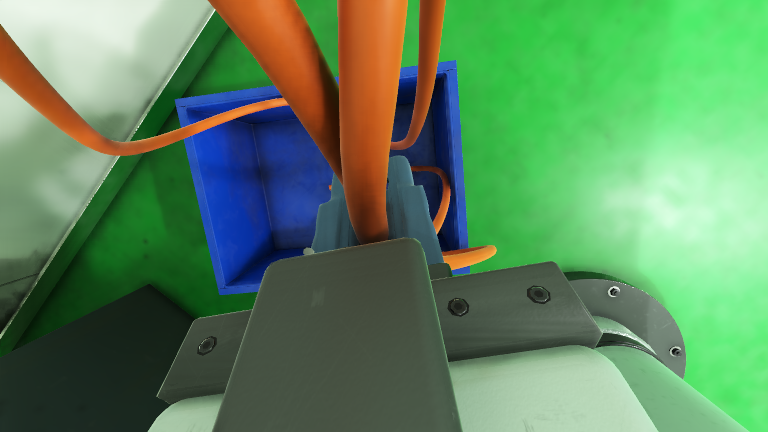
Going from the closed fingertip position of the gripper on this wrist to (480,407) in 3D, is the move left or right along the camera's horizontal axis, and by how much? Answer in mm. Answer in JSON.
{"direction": "right", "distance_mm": 21}

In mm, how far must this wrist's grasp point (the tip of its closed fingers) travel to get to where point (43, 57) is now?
599

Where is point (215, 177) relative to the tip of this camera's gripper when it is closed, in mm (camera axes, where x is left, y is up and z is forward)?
(300, 53, 380)

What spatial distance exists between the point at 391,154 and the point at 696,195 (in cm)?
69.7

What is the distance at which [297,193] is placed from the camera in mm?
715

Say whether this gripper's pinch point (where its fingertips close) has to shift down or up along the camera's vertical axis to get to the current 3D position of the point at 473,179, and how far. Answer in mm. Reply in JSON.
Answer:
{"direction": "up", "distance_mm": 68}

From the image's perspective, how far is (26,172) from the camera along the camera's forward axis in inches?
20.82

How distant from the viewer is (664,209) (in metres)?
0.682

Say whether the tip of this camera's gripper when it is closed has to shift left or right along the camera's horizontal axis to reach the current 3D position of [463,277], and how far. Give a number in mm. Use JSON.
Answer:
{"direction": "right", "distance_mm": 24}

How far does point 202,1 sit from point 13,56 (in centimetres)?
62.4

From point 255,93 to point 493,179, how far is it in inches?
20.44

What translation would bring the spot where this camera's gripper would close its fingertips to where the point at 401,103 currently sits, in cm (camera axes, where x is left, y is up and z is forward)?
(-4.3, 23.0, 49.7)

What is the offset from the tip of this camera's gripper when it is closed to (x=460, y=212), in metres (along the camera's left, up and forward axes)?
(-0.130, -0.011, 0.331)

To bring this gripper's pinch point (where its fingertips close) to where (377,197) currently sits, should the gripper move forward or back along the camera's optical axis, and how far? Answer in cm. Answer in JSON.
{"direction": "back", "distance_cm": 7.8}

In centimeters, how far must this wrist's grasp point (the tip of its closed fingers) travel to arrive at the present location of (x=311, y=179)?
57.8

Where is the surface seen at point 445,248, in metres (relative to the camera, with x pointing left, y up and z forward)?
(-0.125, -0.066, 0.604)

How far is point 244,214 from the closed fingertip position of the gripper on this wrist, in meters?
0.546

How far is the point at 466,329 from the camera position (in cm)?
6.3

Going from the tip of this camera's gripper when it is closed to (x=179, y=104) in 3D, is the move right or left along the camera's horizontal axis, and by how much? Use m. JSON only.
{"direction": "left", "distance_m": 0.325}

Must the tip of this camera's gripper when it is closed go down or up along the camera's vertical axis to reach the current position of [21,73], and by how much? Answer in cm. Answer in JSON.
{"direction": "up", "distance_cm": 3.8}
